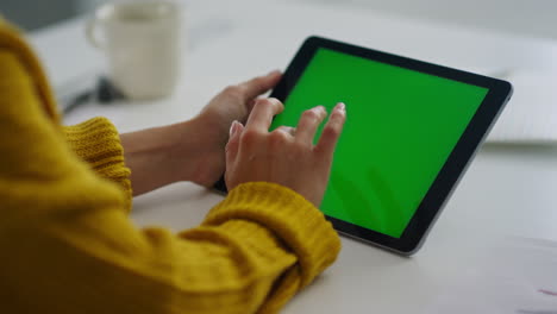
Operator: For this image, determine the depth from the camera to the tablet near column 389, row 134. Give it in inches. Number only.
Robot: 34
